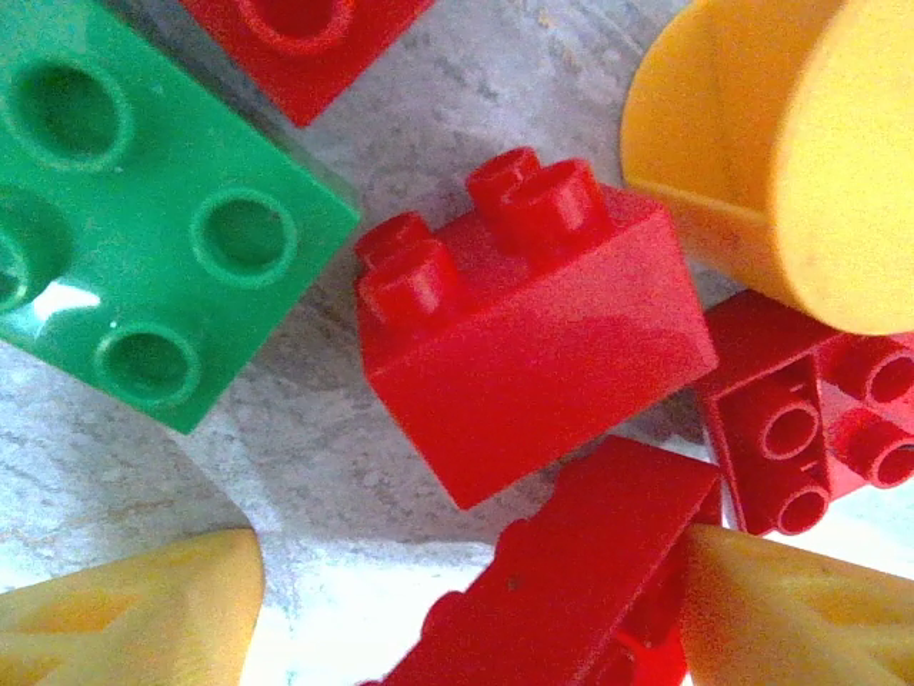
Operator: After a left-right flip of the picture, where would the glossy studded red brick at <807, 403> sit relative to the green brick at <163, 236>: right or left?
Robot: Left.
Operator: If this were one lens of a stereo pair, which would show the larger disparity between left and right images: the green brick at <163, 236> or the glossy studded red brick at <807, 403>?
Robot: The green brick.
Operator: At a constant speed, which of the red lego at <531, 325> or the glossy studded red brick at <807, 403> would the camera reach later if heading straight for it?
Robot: The glossy studded red brick.
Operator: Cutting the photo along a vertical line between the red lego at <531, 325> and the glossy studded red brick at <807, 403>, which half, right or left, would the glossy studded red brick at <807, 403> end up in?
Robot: Right.
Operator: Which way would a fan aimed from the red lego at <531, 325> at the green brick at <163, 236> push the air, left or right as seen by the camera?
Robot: Left.
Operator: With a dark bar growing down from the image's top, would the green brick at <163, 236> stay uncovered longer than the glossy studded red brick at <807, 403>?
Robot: No.
